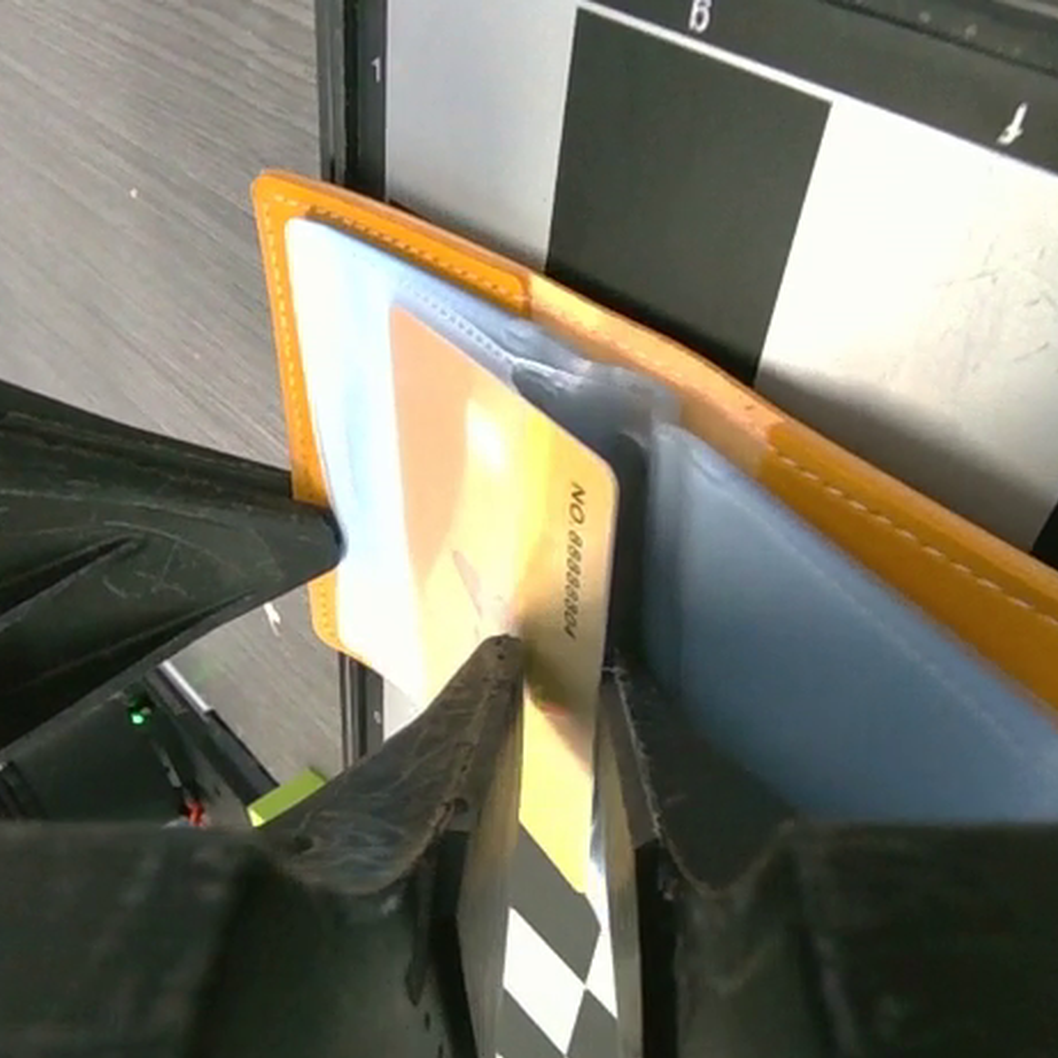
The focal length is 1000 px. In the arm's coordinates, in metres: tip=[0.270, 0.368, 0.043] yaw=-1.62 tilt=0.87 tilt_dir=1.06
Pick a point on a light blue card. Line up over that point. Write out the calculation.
Light blue card: at (843, 646)
Where the gripper would land: (558, 666)
Error right in the picture ≈ 0.048 m
Error up in the picture ≈ 0.032 m
Picture right, in the arm's axes = (cos(yaw), sin(yaw)) = (cos(-1.62), sin(-1.62)) = (-0.049, -0.999)
Picture up, in the arm's axes = (-sin(yaw), cos(yaw)) = (0.999, -0.049)
Move = error right · picture right + error up · picture up = 0.048 · (-0.049, -0.999) + 0.032 · (0.999, -0.049) = (0.030, -0.050) m
New position = tip + move = (0.270, 0.368) + (0.030, -0.050) = (0.300, 0.318) m
Distance to move = √(0.030² + (-0.050)²) = 0.058 m
Already lined up (within 0.02 m)? 0.058 ≥ 0.02, so no
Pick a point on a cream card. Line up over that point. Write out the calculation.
Cream card: at (485, 508)
Where the gripper would land: (558, 666)
Error right in the picture ≈ -0.012 m
Error up in the picture ≈ 0.023 m
Picture right, in the arm's axes = (cos(yaw), sin(yaw)) = (cos(-1.62), sin(-1.62)) = (-0.049, -0.999)
Picture up, in the arm's axes = (-sin(yaw), cos(yaw)) = (0.999, -0.049)
Move = error right · picture right + error up · picture up = -0.012 · (-0.049, -0.999) + 0.023 · (0.999, -0.049) = (0.024, 0.011) m
New position = tip + move = (0.270, 0.368) + (0.024, 0.011) = (0.294, 0.379) m
Distance to move = √(0.024² + 0.011²) = 0.026 m
Already lined up (within 0.02 m)? 0.026 ≥ 0.02, so no
